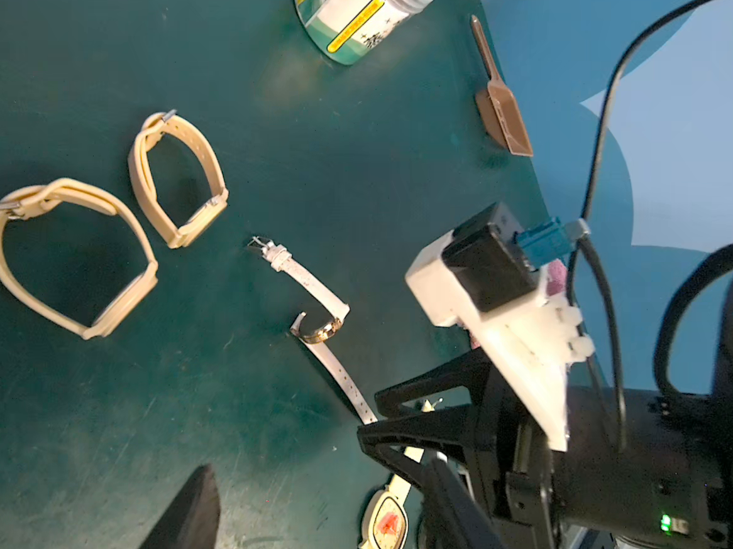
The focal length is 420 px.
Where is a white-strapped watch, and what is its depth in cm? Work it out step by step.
Location: (163, 124)
Edge pixels: (145, 121), (205, 229)
Span in the image = sqrt((205 - 145)^2 + (229 - 121)^2) = 124 px
Physical span ≈ 6.1 cm
Depth = focal length * physical span / span in the image = 420 * 6.1 / 124 = 20.7 cm
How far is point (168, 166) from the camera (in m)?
0.23
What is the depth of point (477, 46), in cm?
57.5
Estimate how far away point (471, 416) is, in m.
0.20
